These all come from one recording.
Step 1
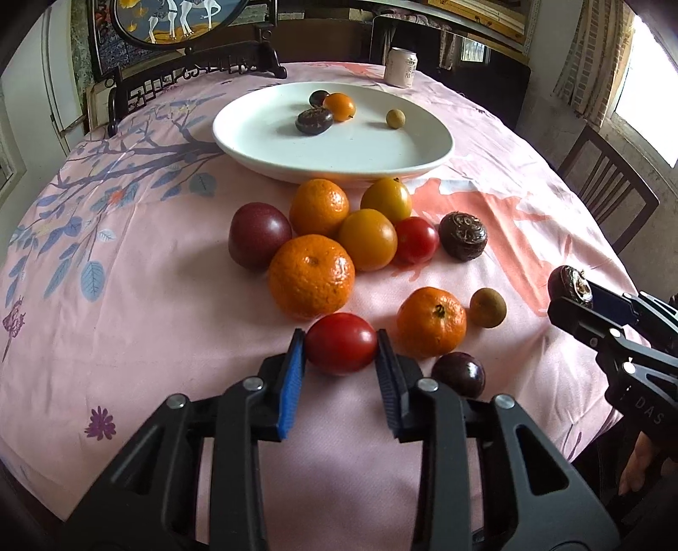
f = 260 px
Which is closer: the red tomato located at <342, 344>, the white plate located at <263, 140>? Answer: The red tomato
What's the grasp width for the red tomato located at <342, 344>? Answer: 1.2 inches
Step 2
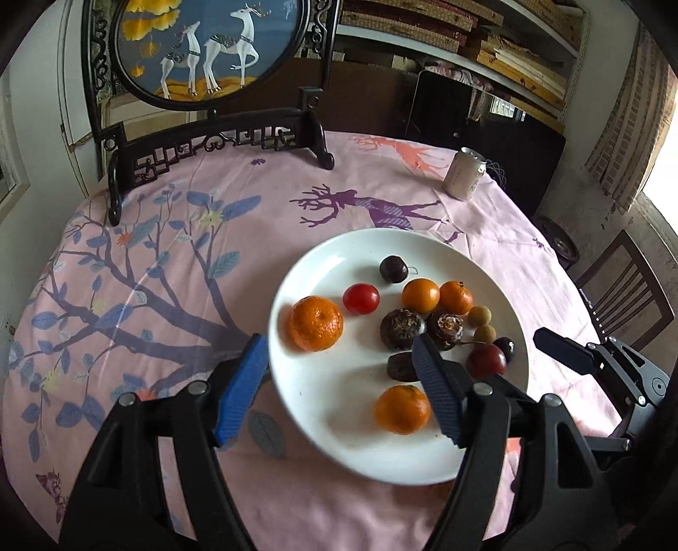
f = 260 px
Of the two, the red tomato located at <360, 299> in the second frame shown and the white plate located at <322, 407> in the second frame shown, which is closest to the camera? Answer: The white plate
